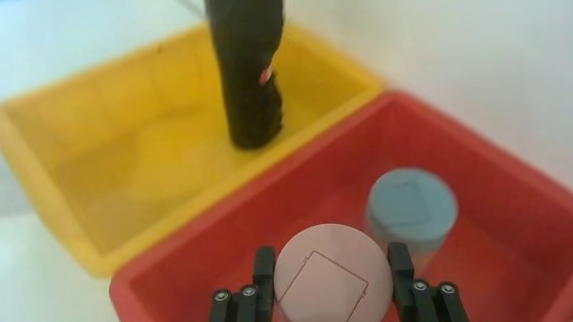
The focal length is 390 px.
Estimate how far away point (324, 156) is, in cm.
34.1
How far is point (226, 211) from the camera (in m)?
0.29
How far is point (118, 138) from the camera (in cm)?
42.3
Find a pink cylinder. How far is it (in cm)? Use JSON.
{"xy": [323, 284], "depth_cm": 15.5}
